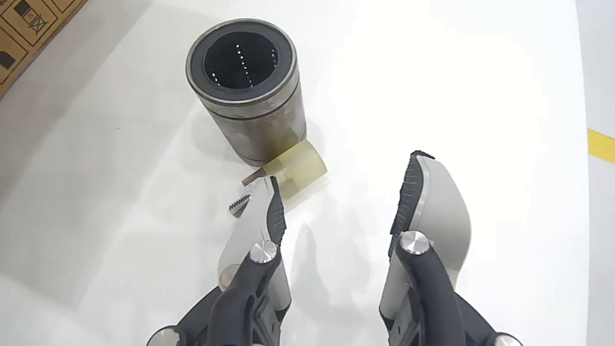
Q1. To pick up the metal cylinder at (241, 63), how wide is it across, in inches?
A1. 1.9

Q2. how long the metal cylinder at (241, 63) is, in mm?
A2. 75

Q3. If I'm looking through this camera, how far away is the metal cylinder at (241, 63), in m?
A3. 0.154

